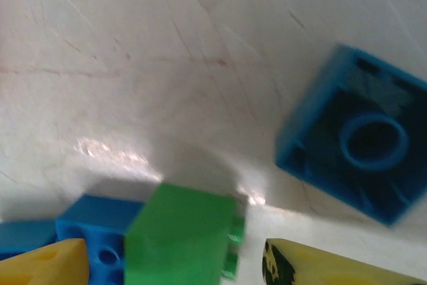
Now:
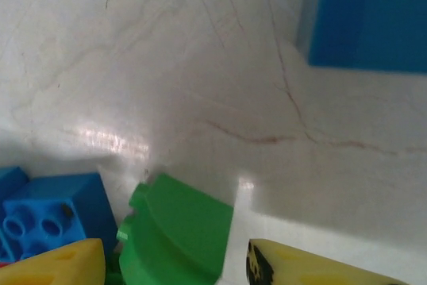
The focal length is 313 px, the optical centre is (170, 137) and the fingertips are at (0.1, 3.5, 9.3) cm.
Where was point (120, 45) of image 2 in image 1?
[144, 124]
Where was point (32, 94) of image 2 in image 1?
[63, 157]
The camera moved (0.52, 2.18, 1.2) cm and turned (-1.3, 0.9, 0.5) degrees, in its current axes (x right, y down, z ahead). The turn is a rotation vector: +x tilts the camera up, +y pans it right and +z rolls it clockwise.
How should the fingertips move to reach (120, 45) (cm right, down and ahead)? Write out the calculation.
Same point in image 1: (144, 124)
Lens distortion: small
With the camera's turn undone = (144, 124) rotated by (1.3, -0.9, -0.5) degrees = (139, 117)
Disparity in y = 117 - 45 = 72 px
Pixels from centre = 117 - 137 = -20 px
Depth = (focal length * move down - pixels from centre * move ahead) / disparity = (313 * 2.18 - (-20) * 1.2) / 72 = (682.34 - (-24)) / 72 = 706.34 / 72 = 9.8 cm
Right of the camera = (x - centre x) * depth / focal length = (120 - 170) * 9.8 / 313 = -1.6 cm
Down from the camera = (y - centre y) * depth / focal length = (45 - 137) * 9.8 / 313 = -2.9 cm
From the fingertips = (right, down, depth) - fingertips = (-1.6, -2.9, 9.8) - (0.1, 3.5, 9.3) = (-1.7, -6.4, 0.5) cm
Is that point where the fingertips would close? no
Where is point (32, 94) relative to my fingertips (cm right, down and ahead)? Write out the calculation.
Same point in image 1: (63, 157)
Lens distortion: small
With the camera's turn undone = (63, 157) rotated by (1.3, -0.9, -0.5) degrees = (58, 151)
Disparity in y = 151 - 94 = 57 px
Pixels from centre = 151 - 137 = 14 px
Depth = (focal length * move down - pixels from centre * move ahead) / disparity = (313 * 2.18 - 14 * 1.2) / 57 = (682.34 - 16.8) / 57 = 665.54 / 57 = 11.7 cm
Right of the camera = (x - centre x) * depth / focal length = (32 - 170) * 11.7 / 313 = -5.2 cm
Down from the camera = (y - centre y) * depth / focal length = (94 - 137) * 11.7 / 313 = -1.6 cm
From the fingertips = (right, down, depth) - fingertips = (-5.2, -1.6, 11.7) - (0.1, 3.5, 9.3) = (-5.3, -5.1, 2.4) cm
Is that point where the fingertips would close? no
